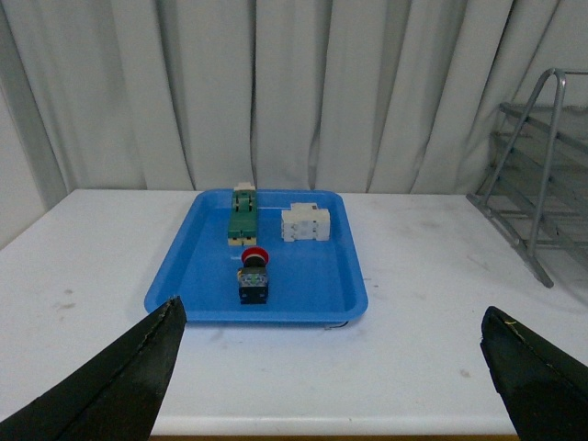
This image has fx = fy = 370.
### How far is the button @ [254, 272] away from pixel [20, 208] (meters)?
0.447 metres

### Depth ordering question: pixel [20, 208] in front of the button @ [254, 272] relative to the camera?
Nope

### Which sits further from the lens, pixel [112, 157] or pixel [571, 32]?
Pixel [112, 157]

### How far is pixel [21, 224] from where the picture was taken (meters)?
0.614 metres

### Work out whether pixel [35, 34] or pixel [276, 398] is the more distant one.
Pixel [35, 34]

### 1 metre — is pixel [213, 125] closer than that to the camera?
Yep

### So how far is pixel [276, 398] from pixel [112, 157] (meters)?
0.560 metres

